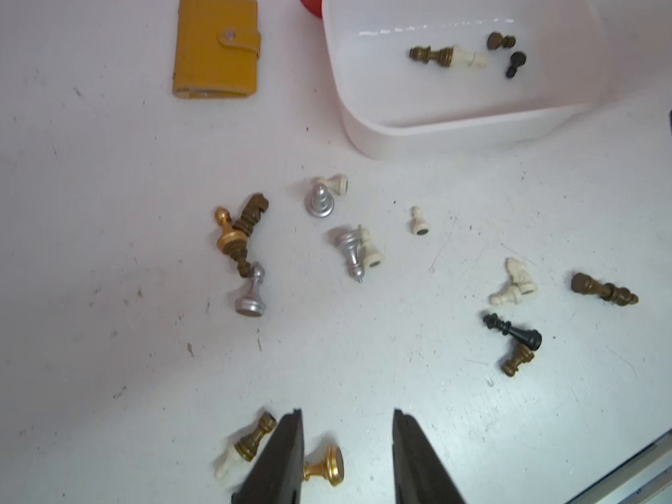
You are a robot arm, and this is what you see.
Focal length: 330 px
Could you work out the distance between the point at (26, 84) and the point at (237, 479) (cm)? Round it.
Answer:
about 39 cm
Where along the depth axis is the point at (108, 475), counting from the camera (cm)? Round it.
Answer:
about 25 cm
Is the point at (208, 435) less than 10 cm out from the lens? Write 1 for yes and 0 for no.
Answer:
0
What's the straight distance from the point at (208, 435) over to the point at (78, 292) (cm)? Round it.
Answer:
about 16 cm
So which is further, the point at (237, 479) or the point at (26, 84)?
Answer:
the point at (26, 84)
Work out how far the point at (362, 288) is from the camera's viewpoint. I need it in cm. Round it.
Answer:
about 29 cm
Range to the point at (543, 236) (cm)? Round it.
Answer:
about 30 cm
